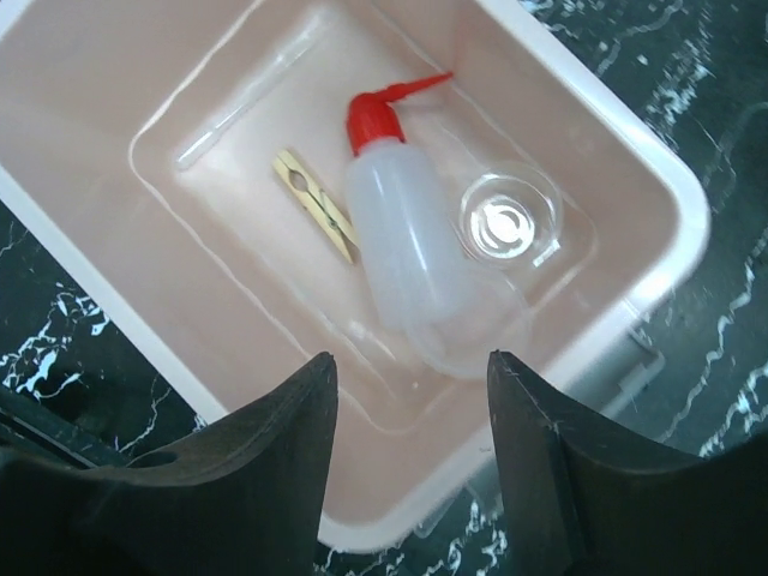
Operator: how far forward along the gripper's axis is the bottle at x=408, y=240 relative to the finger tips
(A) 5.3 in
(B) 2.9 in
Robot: A
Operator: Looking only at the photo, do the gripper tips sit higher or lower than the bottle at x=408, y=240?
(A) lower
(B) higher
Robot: A
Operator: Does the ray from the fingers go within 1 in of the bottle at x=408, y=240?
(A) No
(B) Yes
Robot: A
